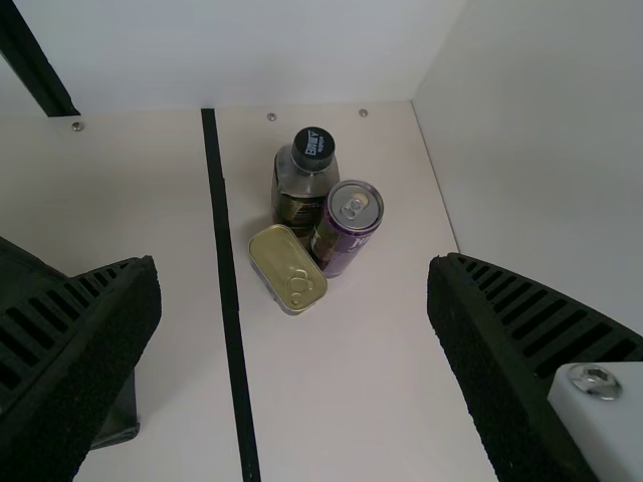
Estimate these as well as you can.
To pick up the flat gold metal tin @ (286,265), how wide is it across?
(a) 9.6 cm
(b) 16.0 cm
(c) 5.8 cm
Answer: c
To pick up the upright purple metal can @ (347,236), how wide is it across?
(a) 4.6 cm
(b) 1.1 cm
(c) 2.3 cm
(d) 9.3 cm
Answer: a
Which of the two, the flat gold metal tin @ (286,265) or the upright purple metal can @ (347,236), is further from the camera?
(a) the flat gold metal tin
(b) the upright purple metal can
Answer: a
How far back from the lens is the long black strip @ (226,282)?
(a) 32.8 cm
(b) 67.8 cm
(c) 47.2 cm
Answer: c
